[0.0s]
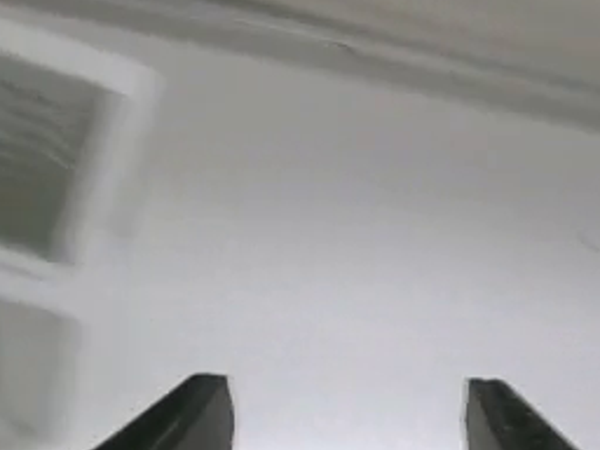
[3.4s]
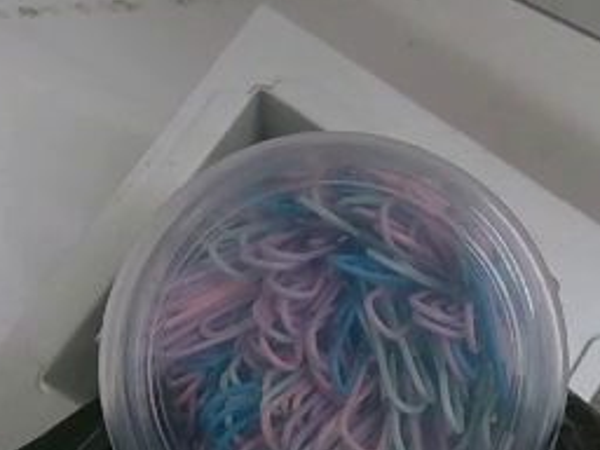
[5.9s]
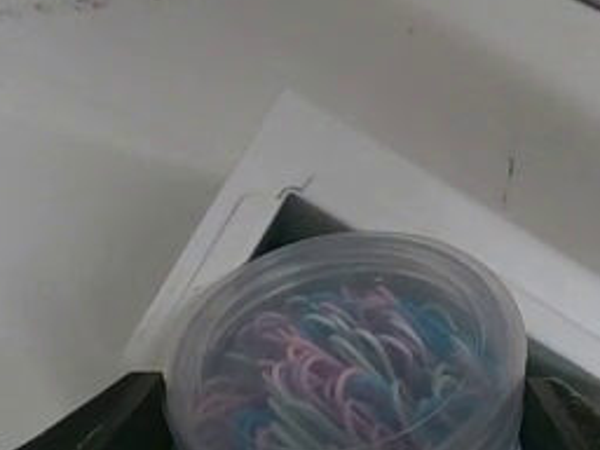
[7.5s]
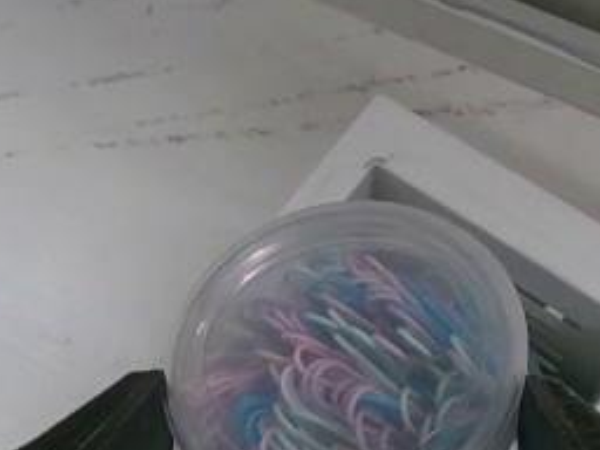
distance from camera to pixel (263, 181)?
Relative to the camera, pixel (263, 181) sits at a depth of 371 millimetres.

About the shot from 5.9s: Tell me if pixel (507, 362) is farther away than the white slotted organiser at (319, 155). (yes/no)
No

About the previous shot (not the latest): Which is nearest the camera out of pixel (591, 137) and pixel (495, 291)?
Comparing pixel (591, 137) and pixel (495, 291), the smaller distance from the camera belongs to pixel (495, 291).

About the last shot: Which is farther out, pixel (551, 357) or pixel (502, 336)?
Comparing how far pixel (551, 357) and pixel (502, 336) are from the camera, the farther is pixel (551, 357).

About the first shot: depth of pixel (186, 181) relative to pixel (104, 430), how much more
The distance from the camera to pixel (186, 181) exceeds that to pixel (104, 430) by 73 millimetres.

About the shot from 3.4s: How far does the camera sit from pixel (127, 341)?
From where the picture was taken, pixel (127, 341) is about 125 millimetres away.

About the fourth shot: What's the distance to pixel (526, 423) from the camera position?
The distance from the camera to pixel (526, 423) is 132 millimetres.

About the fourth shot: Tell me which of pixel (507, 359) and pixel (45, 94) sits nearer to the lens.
In the depth comparison of pixel (507, 359) and pixel (45, 94), the closer one is pixel (507, 359).

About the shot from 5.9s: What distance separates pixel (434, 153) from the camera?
The z-distance from the camera to pixel (434, 153) is 306 millimetres.

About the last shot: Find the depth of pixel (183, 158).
The distance between the camera and pixel (183, 158) comes out to 379 millimetres.

